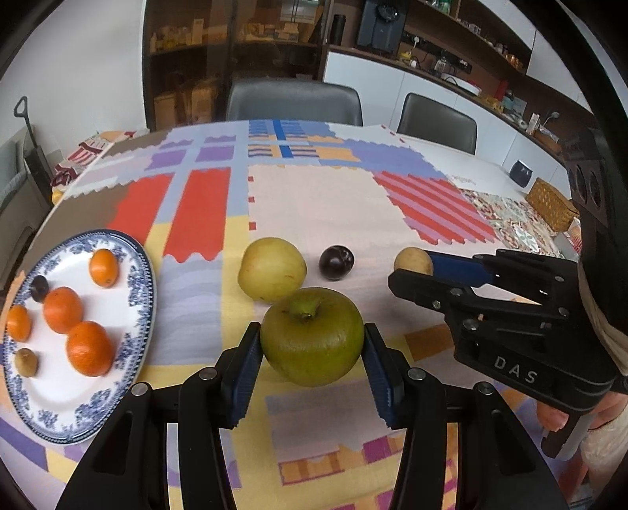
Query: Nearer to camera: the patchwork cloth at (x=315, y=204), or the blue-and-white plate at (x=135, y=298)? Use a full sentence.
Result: Weighing the patchwork cloth at (x=315, y=204) against the blue-and-white plate at (x=135, y=298) for camera distance, the nearer is the blue-and-white plate.
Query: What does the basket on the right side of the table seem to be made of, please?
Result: It seems to be made of a woven material such as wicker.
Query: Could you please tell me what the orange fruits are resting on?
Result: A plate with a blue pattern
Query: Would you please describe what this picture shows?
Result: Black gripper jaws are around a green fruit above a table with a colourful patchwork covering, with another gripper holding a small round item on the right and a plate of fruit on the left.
